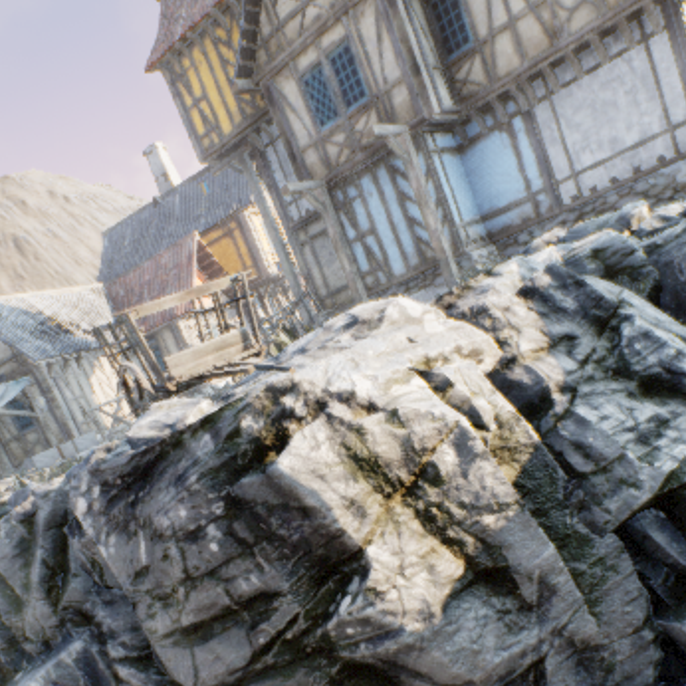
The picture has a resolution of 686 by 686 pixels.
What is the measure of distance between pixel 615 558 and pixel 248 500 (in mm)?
3662

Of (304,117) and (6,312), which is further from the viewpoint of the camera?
(6,312)

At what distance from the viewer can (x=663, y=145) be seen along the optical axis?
14395 millimetres

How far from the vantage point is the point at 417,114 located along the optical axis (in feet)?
50.3

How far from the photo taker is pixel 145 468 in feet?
20.7

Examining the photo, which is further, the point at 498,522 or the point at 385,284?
the point at 385,284

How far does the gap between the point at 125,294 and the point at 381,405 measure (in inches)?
943

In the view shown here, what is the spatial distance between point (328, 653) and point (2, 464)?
68.7 feet

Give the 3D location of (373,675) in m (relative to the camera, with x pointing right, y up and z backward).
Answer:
(0.31, -3.34, -5.91)

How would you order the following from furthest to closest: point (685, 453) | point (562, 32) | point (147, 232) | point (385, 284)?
point (147, 232) > point (385, 284) > point (562, 32) > point (685, 453)

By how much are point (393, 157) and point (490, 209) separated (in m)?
2.73

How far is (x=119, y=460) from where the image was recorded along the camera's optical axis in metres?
6.39

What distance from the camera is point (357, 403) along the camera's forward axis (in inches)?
237

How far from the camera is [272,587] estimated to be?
585 centimetres

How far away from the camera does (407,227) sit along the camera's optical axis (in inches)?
643

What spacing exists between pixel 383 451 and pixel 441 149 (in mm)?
11676

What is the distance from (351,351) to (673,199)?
35.2 feet

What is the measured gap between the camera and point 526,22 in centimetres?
1485

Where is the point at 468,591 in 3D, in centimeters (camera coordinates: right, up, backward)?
(123, -245, -593)

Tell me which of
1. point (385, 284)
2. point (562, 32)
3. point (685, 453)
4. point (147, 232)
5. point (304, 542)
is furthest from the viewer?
point (147, 232)

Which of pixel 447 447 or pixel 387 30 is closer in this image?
pixel 447 447

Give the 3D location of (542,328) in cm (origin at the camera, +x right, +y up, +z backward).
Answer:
(223, 10, -743)

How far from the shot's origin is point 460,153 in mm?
16834
